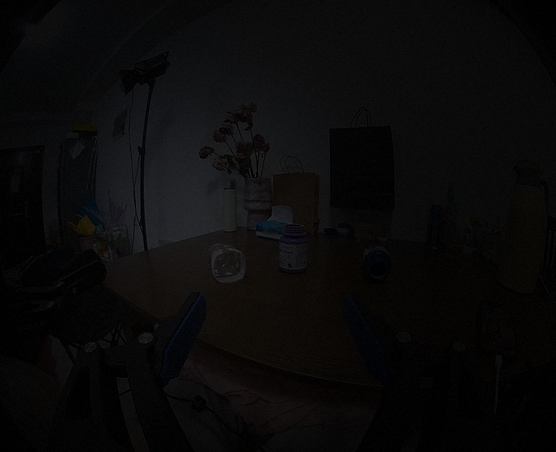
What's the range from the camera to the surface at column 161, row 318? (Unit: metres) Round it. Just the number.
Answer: 0.26
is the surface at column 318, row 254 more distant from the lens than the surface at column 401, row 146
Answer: no
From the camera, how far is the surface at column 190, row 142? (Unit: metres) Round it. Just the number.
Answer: 1.18
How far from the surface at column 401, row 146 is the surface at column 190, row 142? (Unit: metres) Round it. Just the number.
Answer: 1.18
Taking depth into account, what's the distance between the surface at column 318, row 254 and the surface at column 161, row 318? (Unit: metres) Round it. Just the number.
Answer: 0.45
